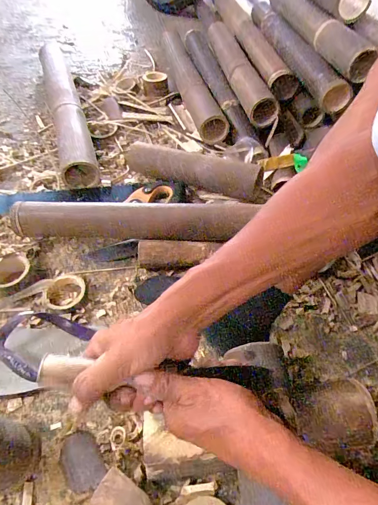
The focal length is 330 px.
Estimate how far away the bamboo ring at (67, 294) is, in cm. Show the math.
Edges: (45, 292), (85, 292)
Real size ≈ 6.6 cm
Apparent size = 85 - 45 = 40 px
Distance from the camera = focal length · real size / apparent size = 330 · 6.6 / 40 = 54.5 cm
